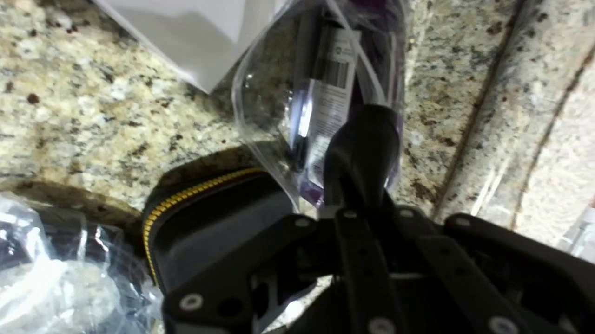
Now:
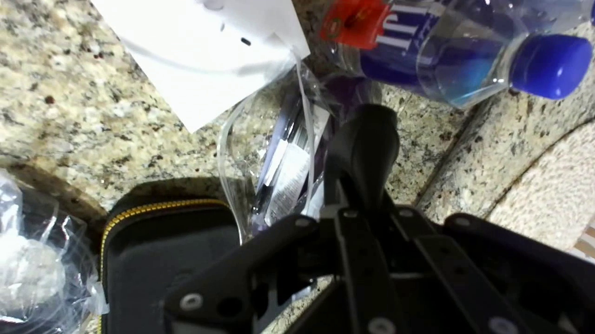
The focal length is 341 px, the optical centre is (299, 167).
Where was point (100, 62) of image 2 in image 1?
[76, 38]
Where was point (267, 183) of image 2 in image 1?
[304, 135]
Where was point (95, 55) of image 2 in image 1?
[68, 30]
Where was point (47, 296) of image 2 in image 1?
[106, 314]
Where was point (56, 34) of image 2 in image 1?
[11, 13]
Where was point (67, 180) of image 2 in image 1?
[86, 188]
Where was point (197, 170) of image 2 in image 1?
[223, 141]
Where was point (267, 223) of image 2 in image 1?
[314, 182]
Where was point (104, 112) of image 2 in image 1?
[101, 98]
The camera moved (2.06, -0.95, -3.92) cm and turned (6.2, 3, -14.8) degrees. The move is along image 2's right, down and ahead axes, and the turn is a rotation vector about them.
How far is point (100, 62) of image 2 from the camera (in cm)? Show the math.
Same point in image 1: (76, 38)
Lens distortion: small
With the camera's turn undone = (76, 38) rotated by (-6.2, -3, 14.8) degrees = (96, 21)
Shift in y = 21 − 62 = -41 px
Pixels from centre = 21 − 167 = -146 px
Depth = (focal length × move down − pixels from centre × move ahead) ÷ shift = (341 × (-0.95) − (-146) × (-3.92)) ÷ (-41) = (-323.95 − 572.32) ÷ (-41) = -896.27 ÷ (-41) = 21.9 cm
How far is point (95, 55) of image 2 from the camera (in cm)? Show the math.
Same point in image 1: (68, 30)
Lens distortion: small
With the camera's turn undone = (68, 30) rotated by (-6.2, -3, 14.8) degrees = (91, 12)
Shift in y = 12 − 55 = -43 px
Pixels from centre = 12 − 167 = -155 px
Depth = (focal length × move down − pixels from centre × move ahead) ÷ shift = (341 × (-0.95) − (-155) × (-3.92)) ÷ (-43) = (-323.95 − 607.6) ÷ (-43) = -931.55 ÷ (-43) = 21.7 cm
